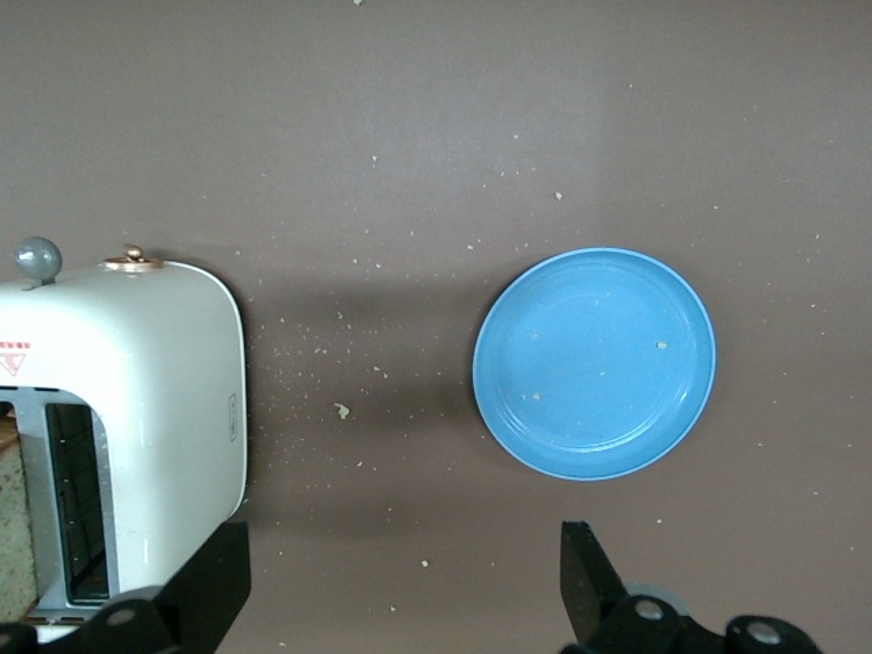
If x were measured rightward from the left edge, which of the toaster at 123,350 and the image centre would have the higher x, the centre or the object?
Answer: the centre
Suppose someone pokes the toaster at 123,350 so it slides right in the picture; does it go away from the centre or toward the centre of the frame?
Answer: toward the centre
